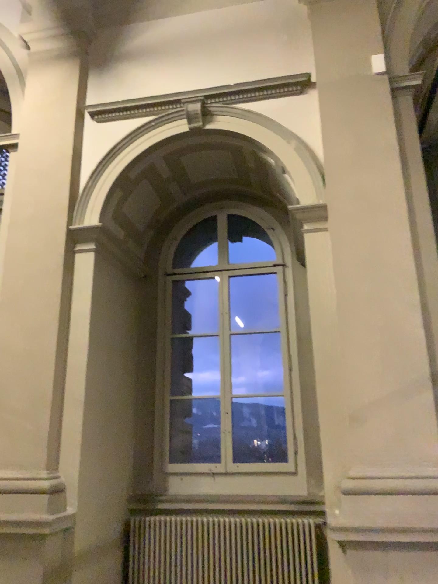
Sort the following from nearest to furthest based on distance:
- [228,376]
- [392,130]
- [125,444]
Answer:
[392,130] < [125,444] < [228,376]

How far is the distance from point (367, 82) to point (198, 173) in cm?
173

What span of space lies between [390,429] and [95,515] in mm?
2259

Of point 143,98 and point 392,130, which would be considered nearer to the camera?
point 392,130

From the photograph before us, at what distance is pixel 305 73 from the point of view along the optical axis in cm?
416

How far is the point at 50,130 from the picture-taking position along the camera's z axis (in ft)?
14.4

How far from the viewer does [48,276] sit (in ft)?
12.9

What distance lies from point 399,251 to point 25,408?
9.66 ft

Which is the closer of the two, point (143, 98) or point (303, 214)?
point (303, 214)

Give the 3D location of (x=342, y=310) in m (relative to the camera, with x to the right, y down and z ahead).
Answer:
(0.88, 0.17, 3.44)

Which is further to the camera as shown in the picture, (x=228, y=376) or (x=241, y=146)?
(x=228, y=376)

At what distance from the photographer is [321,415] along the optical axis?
3.35 metres

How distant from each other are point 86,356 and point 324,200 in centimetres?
218

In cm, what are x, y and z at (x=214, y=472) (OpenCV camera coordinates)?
(-3, 170, 443)

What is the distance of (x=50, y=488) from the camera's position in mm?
3320

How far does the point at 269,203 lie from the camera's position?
191 inches

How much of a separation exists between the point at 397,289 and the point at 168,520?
2.65 meters

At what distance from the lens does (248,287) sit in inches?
192

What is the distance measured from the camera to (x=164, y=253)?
16.3 feet

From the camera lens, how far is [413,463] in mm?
2947

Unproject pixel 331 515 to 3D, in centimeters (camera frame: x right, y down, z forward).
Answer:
(69, 141, 298)

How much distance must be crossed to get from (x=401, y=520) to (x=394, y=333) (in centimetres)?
112

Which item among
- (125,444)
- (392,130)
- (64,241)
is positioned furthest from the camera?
(125,444)
